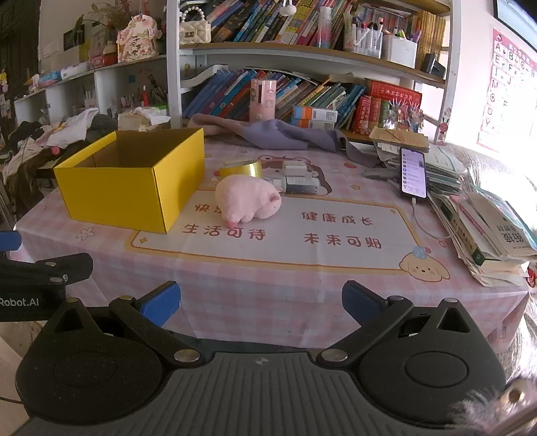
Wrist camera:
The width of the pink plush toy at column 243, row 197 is 9.7 cm.
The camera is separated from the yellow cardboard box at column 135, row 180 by 33.5 cm.
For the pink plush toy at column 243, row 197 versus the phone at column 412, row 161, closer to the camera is the pink plush toy.
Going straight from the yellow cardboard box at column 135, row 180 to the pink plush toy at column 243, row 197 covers 16.9 cm.
